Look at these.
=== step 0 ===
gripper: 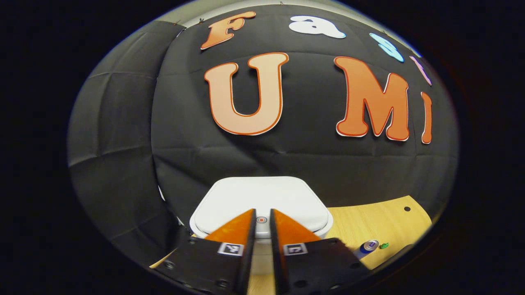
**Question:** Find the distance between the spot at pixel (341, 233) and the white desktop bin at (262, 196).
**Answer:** Best guess: 41.3 centimeters.

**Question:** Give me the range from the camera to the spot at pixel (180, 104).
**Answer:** Looks like 44.8 centimeters.

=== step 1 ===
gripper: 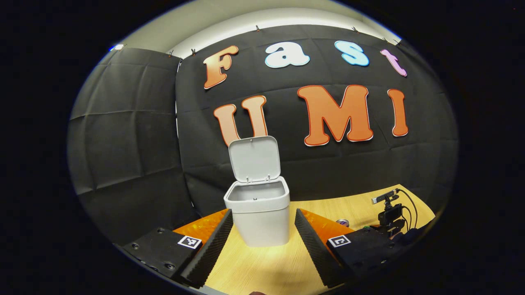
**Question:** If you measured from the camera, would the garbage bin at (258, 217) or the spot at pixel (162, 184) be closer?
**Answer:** Looks like the garbage bin at (258, 217).

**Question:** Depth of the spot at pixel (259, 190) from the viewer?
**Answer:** 56.5 centimeters.

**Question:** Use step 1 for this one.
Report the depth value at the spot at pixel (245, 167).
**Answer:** It's roughly 55.7 centimeters from the lens.

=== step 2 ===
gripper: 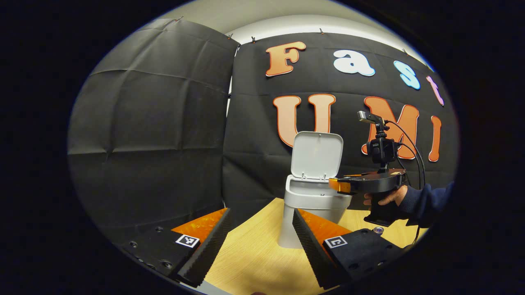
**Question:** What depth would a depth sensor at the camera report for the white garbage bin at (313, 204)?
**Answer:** I'd estimate 33.0 centimeters.

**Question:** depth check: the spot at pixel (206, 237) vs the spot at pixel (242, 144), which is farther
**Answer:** Farther: the spot at pixel (242, 144)

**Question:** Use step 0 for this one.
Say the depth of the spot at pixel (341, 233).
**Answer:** Estimated at 33.3 centimeters.

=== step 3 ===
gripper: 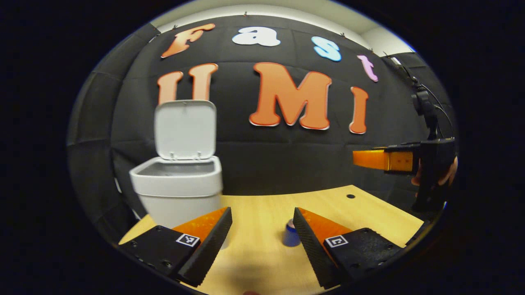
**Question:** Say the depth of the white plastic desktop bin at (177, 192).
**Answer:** It's 20.2 centimeters away.

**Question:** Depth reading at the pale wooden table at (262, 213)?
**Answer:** That's 46.1 centimeters.

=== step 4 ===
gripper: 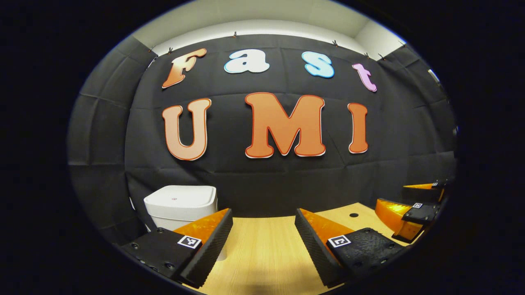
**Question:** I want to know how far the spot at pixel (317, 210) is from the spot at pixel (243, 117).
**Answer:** Just about 65.6 centimeters.

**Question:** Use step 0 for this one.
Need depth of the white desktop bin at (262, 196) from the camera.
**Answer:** About 24.6 centimeters.

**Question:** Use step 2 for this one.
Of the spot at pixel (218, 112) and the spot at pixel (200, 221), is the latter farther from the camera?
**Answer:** no

